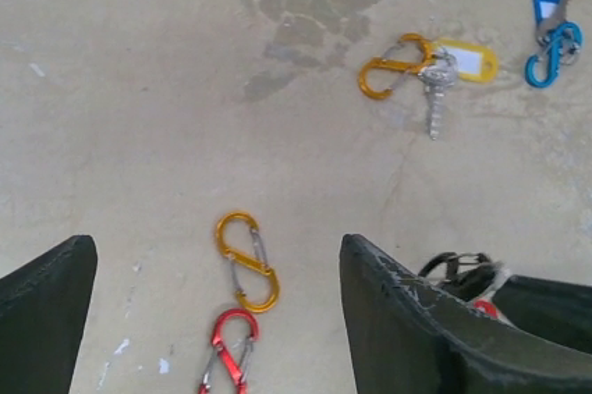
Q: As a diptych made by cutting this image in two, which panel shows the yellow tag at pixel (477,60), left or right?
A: Right
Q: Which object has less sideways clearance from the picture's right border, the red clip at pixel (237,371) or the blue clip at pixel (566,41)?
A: The blue clip
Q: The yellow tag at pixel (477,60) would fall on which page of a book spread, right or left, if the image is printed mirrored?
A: Left
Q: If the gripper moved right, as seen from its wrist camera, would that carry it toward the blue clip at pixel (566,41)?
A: Yes
